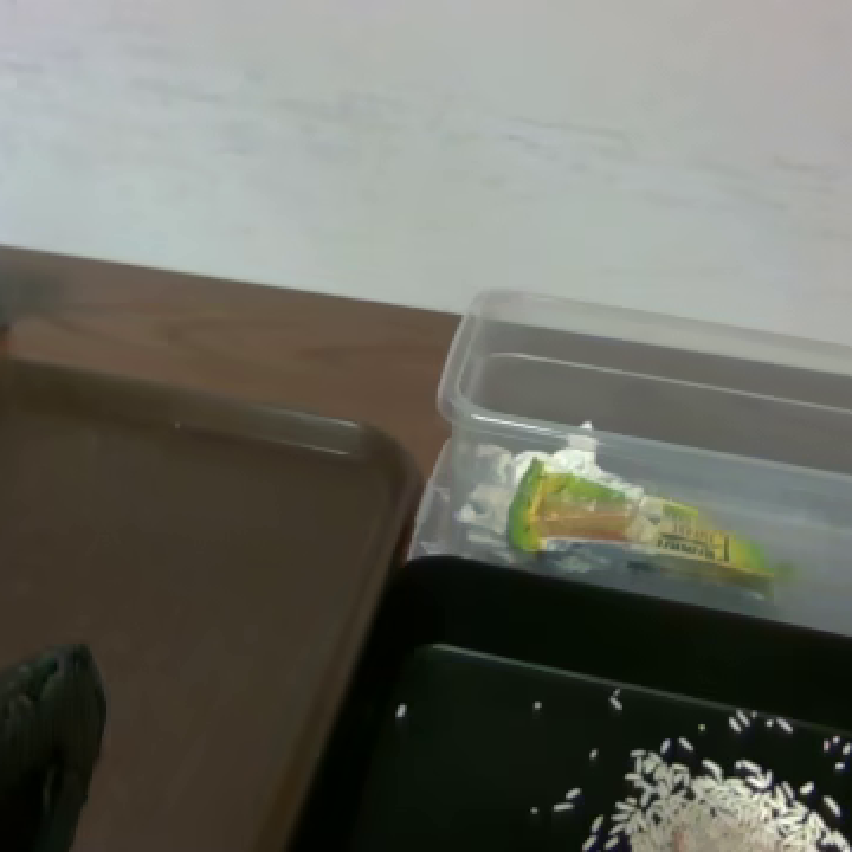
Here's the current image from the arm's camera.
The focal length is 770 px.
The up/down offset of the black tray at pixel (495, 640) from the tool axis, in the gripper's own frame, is 139 millimetres down.
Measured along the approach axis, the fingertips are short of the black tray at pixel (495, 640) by 176 millimetres.
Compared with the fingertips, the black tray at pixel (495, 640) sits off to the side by 12 millimetres to the right.
